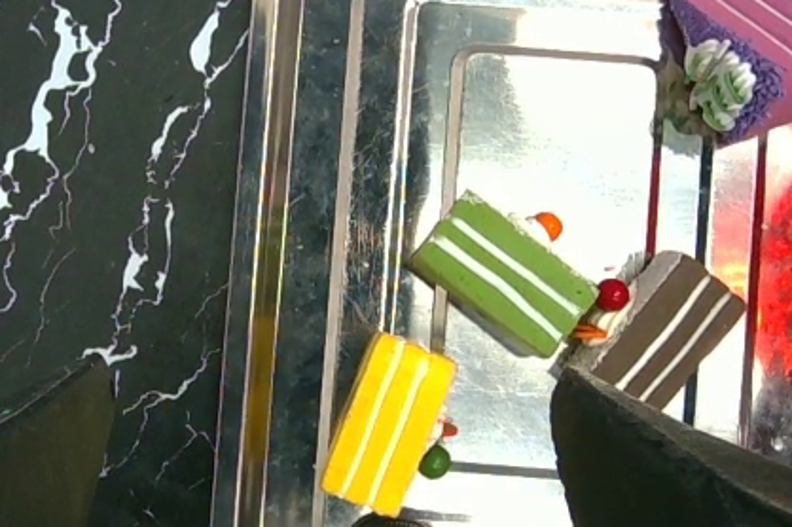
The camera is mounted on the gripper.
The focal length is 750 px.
Is it untrue that the pink block sweet at (x=764, y=61) is not right of the yellow block at (x=402, y=381)?
Answer: yes
To tow the yellow block at (x=402, y=381) farther from the pink block sweet at (x=764, y=61), which way should the robot drag it, right or left?
Answer: left
